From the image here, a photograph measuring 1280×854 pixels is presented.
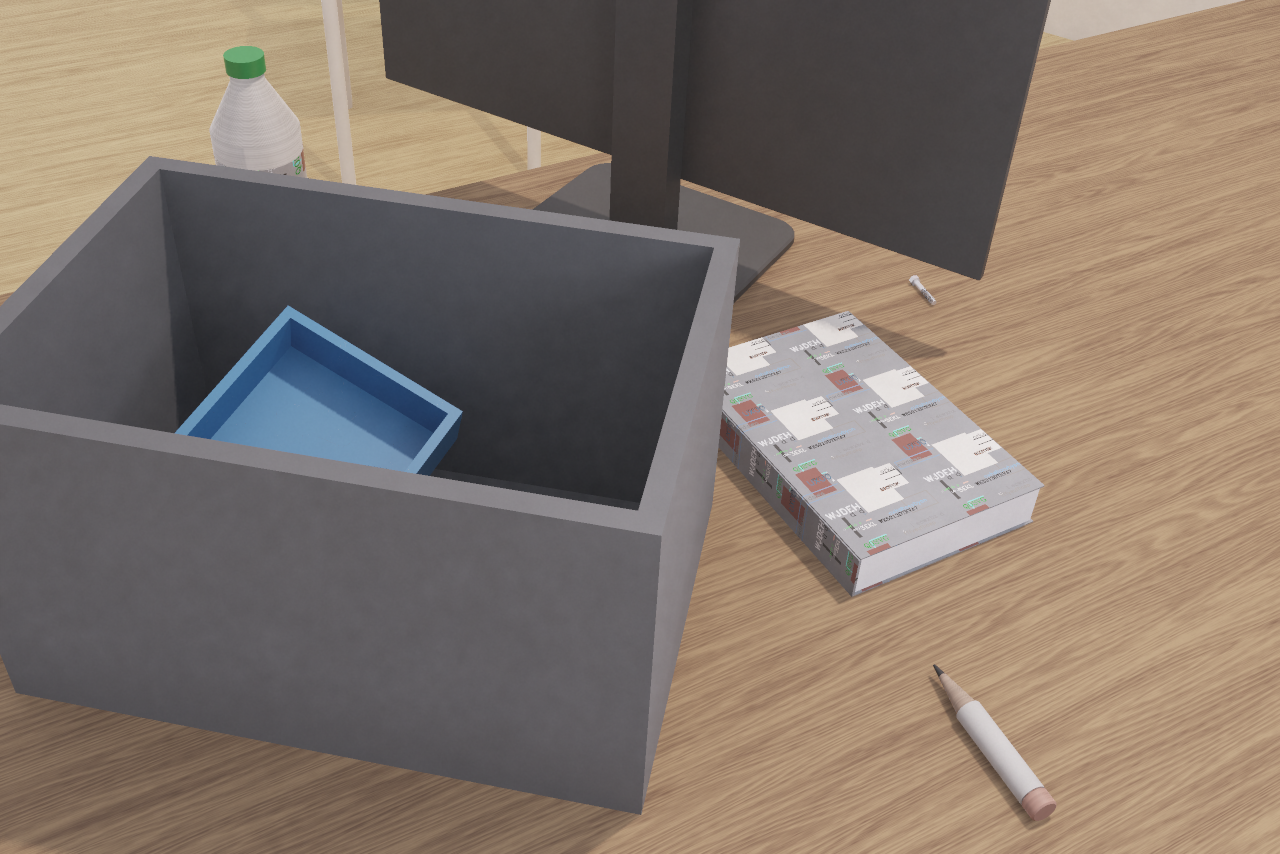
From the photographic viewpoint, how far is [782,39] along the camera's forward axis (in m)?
1.030

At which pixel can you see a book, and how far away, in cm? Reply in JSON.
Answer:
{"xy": [865, 453], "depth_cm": 94.6}

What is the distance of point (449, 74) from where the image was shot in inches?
48.49

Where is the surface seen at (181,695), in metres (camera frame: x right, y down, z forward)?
(-0.262, 0.153, 0.769)

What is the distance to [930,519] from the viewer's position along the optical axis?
2.944 feet

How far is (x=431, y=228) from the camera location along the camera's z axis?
83.2 centimetres

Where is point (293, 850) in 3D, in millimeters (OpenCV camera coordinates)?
(-188, 229, 729)

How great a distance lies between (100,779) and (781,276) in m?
0.684

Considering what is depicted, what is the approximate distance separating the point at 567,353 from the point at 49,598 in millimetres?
339

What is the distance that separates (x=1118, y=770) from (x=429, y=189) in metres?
2.225

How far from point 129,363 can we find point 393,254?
0.179 metres

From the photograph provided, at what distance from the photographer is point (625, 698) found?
0.692m

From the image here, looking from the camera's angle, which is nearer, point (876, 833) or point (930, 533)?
point (876, 833)

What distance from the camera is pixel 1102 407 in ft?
3.459

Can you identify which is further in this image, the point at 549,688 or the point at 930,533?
the point at 930,533

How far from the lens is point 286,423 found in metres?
0.850

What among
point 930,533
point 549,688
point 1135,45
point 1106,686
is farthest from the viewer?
point 1135,45

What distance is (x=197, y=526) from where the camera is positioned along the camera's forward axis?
26.47 inches
